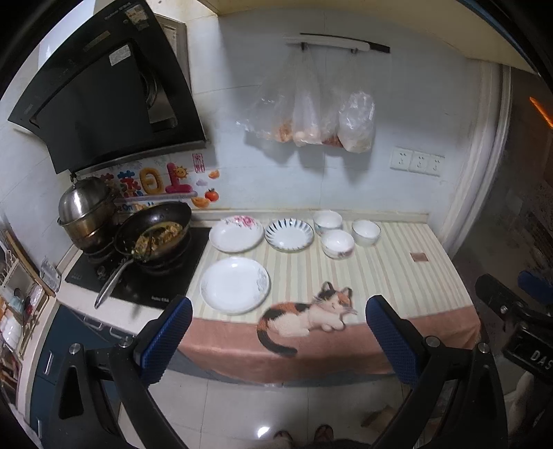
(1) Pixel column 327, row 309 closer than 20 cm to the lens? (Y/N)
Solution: N
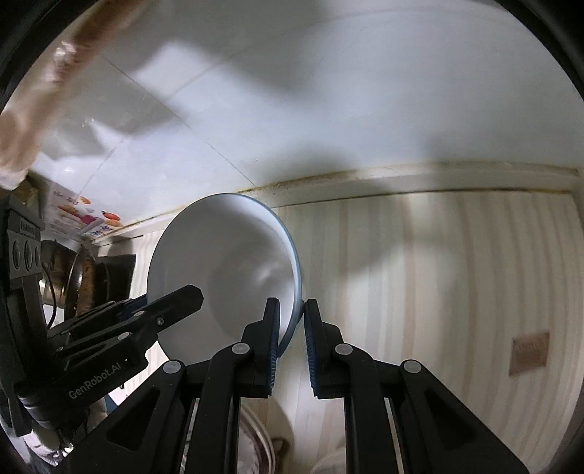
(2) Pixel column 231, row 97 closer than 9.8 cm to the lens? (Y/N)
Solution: N
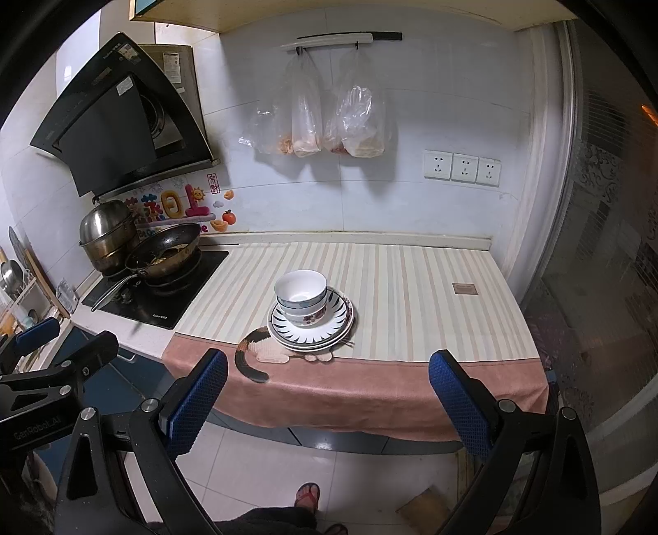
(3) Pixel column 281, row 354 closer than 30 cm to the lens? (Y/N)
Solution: N
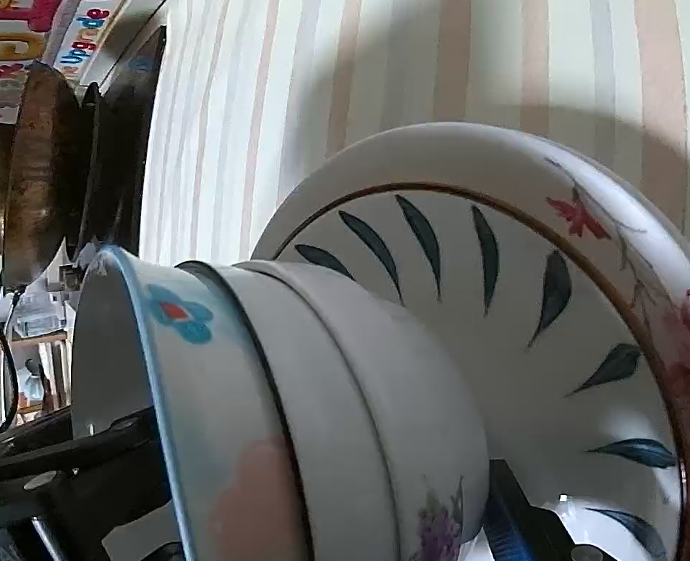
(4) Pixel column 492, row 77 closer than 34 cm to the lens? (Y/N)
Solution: Y
